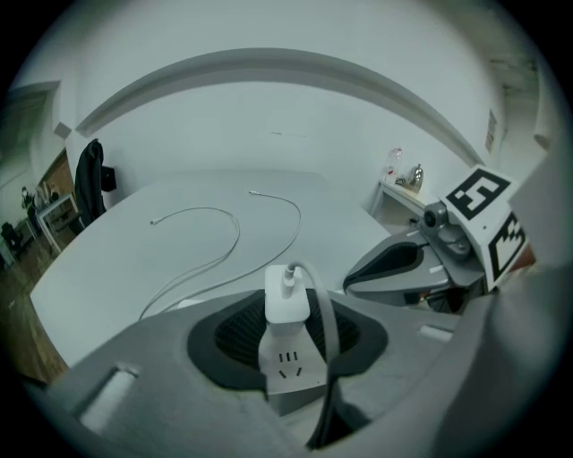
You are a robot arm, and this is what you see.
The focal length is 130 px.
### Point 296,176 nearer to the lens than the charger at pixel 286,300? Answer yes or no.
No.

